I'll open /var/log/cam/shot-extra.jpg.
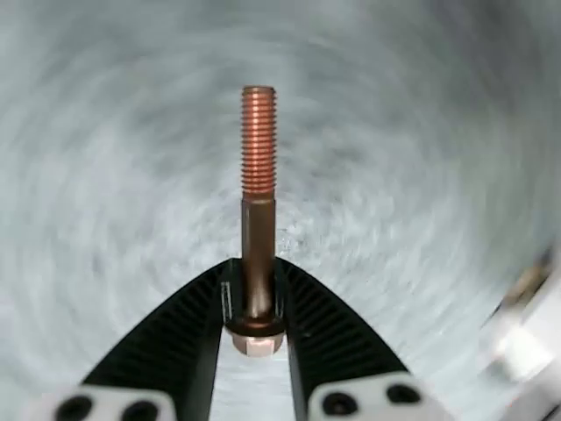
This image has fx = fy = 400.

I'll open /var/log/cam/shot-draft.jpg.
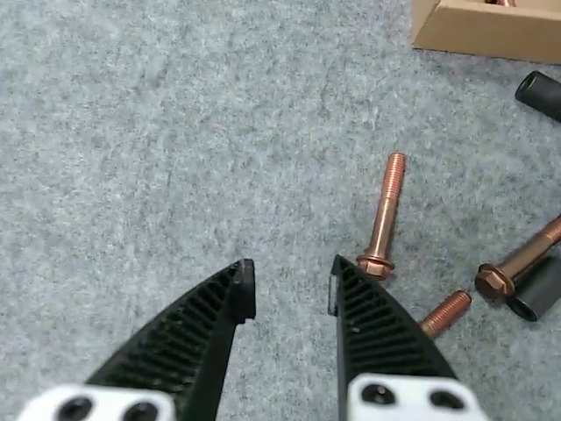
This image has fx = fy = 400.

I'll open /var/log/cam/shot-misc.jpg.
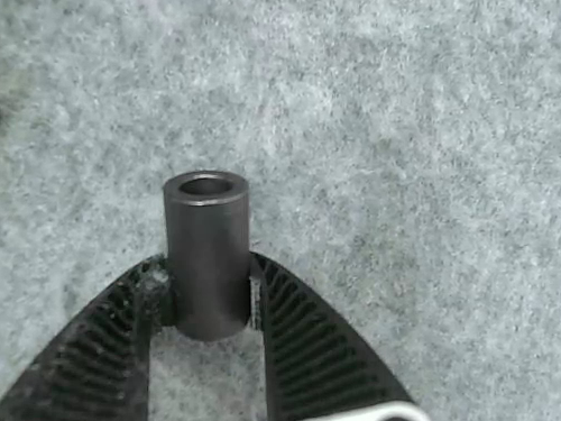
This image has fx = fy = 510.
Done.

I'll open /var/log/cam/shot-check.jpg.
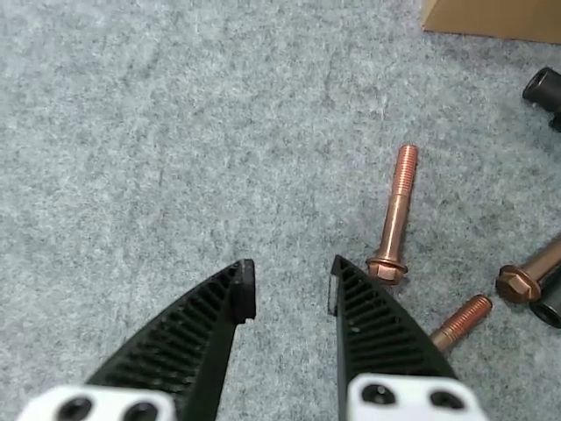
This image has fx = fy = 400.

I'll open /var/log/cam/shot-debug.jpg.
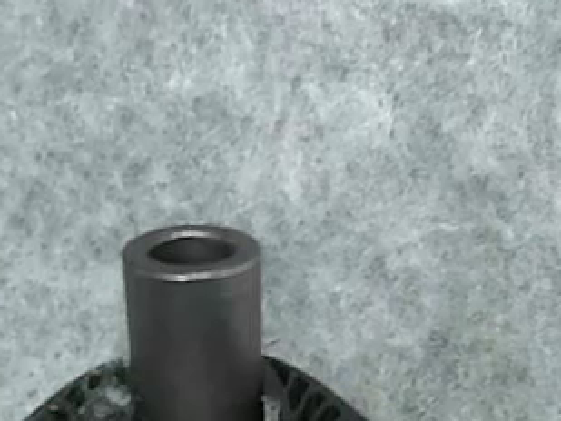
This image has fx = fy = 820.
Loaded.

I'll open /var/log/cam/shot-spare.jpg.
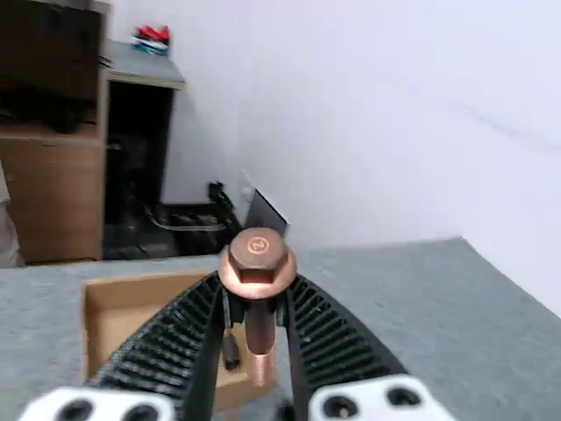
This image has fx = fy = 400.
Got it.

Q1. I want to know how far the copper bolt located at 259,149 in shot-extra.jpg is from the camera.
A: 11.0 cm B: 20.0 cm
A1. A

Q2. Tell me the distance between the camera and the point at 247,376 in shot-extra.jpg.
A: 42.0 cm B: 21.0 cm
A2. B

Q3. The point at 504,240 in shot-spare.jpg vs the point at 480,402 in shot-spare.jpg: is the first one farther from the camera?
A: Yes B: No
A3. A

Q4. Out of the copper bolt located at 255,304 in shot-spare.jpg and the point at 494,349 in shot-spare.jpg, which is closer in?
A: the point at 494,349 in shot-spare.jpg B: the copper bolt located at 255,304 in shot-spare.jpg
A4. B

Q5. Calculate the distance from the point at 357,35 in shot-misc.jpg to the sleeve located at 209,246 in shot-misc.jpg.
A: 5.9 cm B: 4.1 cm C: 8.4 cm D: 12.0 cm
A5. C

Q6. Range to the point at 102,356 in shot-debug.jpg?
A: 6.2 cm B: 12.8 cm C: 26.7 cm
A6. B

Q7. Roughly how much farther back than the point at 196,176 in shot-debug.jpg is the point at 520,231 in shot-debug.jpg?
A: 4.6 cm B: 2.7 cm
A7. B

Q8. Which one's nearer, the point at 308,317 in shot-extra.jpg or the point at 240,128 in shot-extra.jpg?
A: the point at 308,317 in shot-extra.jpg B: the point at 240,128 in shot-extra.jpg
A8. A

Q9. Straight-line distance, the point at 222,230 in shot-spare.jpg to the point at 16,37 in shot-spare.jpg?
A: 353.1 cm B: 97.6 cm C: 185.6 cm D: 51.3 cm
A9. B

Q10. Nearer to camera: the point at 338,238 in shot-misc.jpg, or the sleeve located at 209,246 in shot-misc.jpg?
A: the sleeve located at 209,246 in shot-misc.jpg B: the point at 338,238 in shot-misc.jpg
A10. A

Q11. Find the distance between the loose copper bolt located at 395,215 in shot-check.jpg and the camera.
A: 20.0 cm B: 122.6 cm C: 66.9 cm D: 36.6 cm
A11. A

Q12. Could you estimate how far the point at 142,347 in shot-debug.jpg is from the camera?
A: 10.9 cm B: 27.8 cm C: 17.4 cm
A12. A

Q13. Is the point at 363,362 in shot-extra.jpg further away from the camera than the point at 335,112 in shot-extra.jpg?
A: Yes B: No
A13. B

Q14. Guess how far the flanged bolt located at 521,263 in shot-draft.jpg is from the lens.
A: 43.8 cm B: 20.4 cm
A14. B

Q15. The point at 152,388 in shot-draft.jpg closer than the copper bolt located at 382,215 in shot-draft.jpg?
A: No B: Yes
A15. B

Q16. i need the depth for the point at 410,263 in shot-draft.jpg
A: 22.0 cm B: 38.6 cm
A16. A

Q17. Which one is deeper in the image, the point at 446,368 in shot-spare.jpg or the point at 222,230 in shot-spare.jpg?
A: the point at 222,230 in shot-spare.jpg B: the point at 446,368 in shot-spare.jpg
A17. A

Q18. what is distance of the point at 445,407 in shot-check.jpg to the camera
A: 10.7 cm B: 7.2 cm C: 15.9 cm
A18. B

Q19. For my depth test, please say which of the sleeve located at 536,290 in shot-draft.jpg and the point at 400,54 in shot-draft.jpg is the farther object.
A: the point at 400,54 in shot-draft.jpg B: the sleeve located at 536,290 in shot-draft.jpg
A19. A

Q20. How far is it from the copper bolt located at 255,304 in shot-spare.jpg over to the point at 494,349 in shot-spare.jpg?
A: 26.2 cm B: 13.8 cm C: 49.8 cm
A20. C

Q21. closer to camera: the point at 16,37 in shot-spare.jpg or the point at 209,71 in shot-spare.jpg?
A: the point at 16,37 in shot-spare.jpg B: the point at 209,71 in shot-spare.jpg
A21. A

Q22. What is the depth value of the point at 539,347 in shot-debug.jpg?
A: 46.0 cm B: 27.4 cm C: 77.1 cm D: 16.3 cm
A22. D

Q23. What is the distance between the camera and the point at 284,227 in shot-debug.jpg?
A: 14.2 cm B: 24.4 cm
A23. A

